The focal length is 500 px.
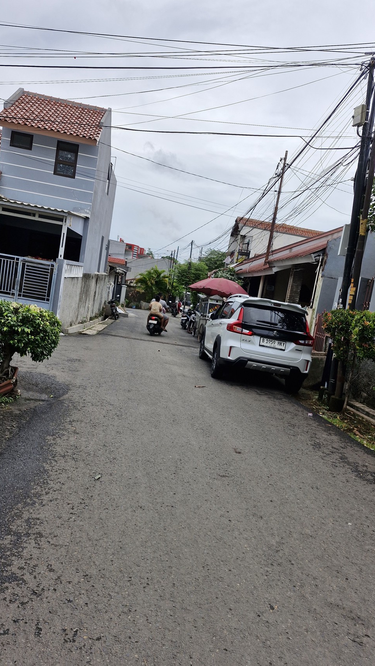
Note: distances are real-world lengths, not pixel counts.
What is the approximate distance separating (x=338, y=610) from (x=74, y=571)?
5.26 ft

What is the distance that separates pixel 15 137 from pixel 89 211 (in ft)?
13.0

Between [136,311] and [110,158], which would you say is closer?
[110,158]

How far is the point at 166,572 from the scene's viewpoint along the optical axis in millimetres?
3135

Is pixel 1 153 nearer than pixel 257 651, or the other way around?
pixel 257 651

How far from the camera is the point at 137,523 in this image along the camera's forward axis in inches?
146

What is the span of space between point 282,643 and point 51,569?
1.38 m

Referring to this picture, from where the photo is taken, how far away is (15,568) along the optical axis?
117 inches

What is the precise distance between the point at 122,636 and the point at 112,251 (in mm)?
51137

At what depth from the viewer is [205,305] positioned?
22463mm

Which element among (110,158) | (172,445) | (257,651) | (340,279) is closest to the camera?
(257,651)

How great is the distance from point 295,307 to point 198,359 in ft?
14.7

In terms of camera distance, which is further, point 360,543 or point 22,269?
point 22,269

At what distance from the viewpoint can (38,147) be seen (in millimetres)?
19355

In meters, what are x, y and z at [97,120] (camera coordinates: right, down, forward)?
(-3.61, -8.55, 20.06)

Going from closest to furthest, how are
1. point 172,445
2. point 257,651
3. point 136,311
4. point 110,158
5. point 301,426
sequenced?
point 257,651 → point 172,445 → point 301,426 → point 110,158 → point 136,311

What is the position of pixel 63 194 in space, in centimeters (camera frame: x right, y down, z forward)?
(-487, -543, 1961)

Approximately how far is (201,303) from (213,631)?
72.1 feet

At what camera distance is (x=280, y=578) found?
3265 millimetres

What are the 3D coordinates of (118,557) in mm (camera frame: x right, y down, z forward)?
(-446, 1447, 3228)

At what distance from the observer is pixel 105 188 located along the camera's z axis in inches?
902

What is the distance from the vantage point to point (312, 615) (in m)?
2.92

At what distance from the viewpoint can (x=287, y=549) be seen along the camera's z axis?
3.64 m
